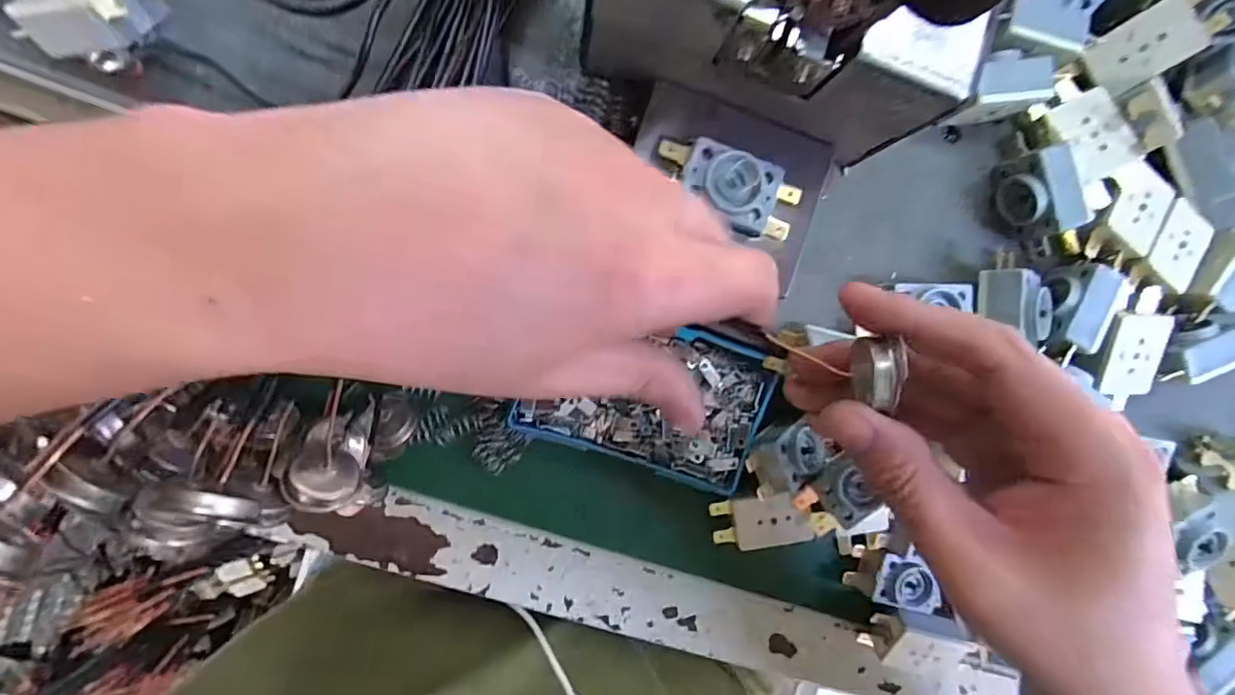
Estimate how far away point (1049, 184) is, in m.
0.24
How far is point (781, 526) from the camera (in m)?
0.27
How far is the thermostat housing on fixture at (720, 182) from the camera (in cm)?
21.9
